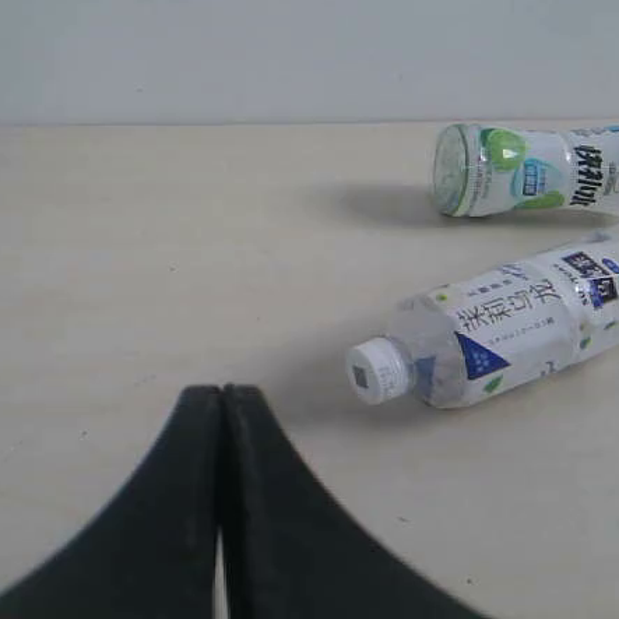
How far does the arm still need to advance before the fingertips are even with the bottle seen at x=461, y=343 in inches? 7.6 inches.
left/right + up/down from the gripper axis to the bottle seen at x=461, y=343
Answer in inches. 4.5 inches to the right and 3.3 inches down.
